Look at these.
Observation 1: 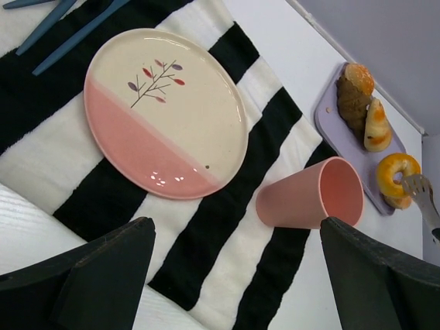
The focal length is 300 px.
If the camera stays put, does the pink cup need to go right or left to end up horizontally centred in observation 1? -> left
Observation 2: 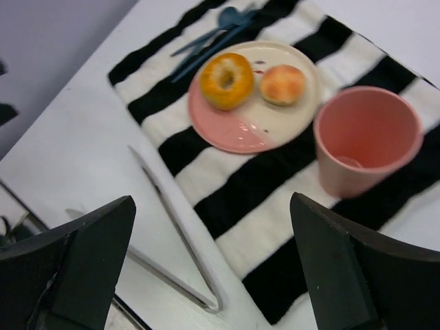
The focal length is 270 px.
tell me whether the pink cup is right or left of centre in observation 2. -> right
